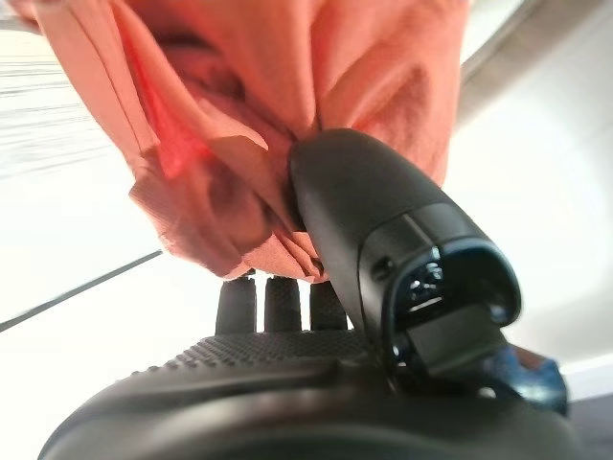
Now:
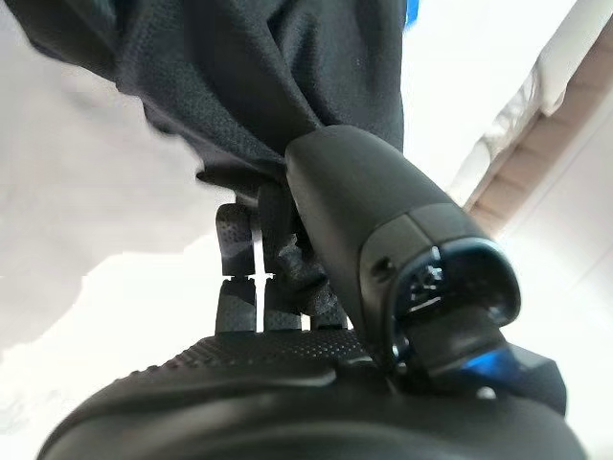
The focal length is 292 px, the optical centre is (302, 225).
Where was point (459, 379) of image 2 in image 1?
on the gripper
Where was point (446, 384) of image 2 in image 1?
on the gripper
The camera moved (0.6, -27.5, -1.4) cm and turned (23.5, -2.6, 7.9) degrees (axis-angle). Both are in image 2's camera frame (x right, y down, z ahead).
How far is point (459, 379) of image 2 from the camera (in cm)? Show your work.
Same point in image 1: it moves with the camera, so can't triangulate
Depth ≈ 4.9 cm
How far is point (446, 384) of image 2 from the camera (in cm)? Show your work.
Same point in image 1: it moves with the camera, so can't triangulate
Depth ≈ 4.9 cm
